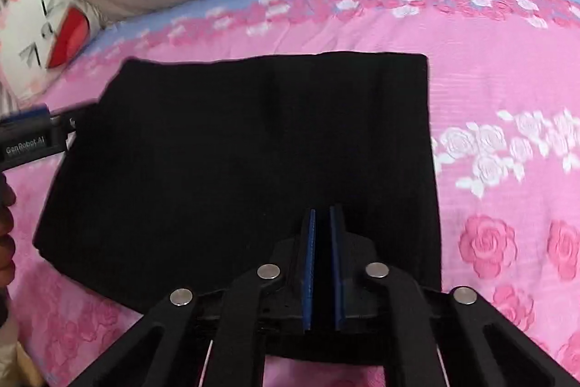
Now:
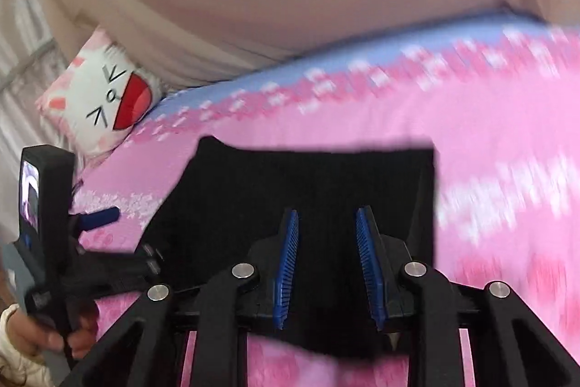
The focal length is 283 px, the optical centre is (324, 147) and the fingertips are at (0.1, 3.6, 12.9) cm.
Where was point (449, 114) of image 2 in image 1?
[428, 47]
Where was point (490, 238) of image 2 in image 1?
[496, 191]
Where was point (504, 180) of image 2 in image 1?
[506, 128]
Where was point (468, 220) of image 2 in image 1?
[468, 168]
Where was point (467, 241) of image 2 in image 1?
[468, 192]
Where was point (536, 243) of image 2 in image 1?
[550, 202]
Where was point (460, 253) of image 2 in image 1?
[461, 205]
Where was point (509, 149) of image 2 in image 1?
[501, 96]
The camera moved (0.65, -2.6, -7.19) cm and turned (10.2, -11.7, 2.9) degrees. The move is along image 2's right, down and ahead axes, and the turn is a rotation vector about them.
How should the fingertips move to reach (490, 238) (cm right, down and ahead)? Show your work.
Match in image 1: (496, 191)
Lens distortion: large, but it mostly cancels out here
Without the rotation = (496, 191) rotated by (-10.2, 11.7, -2.9) degrees = (603, 245)
Parallax in x = 603 - 490 = 113 px
Pixels from centre = 603 - 324 = 279 px
Depth = (focal length · move right - pixels from centre · move ahead) / parallax = (283 · 0.65 - 279 · (-7.19)) / 113 = (183.95 - (-2006.01)) / 113 = 2189.96 / 113 = 19.4 cm
Right of the camera ≈ 13.6 cm
Down from the camera ≈ 7.5 cm
From the fingertips = (right, down, depth) - fingertips = (13.6, 7.5, 19.4) - (0.1, 3.6, 12.9) = (13.5, 3.9, 6.5) cm
Between the fingers? no
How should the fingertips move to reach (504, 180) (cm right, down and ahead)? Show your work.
Match in image 1: (506, 128)
Lens distortion: large, but it mostly cancels out here
Without the rotation = (506, 128) rotated by (-10.2, 11.7, -2.9) degrees = (602, 167)
Parallax in x = 602 - 504 = 98 px
Pixels from centre = 602 - 324 = 278 px
Depth = (focal length · move right - pixels from centre · move ahead) / parallax = (283 · 0.65 - 278 · (-7.19)) / 98 = (183.95 - (-1998.82)) / 98 = 2182.77 / 98 = 22.3 cm
Right of the camera ≈ 16.8 cm
Down from the camera ≈ 3.1 cm
From the fingertips = (right, down, depth) - fingertips = (16.8, 3.1, 22.3) - (0.1, 3.6, 12.9) = (16.7, -0.5, 9.4) cm
Between the fingers? no
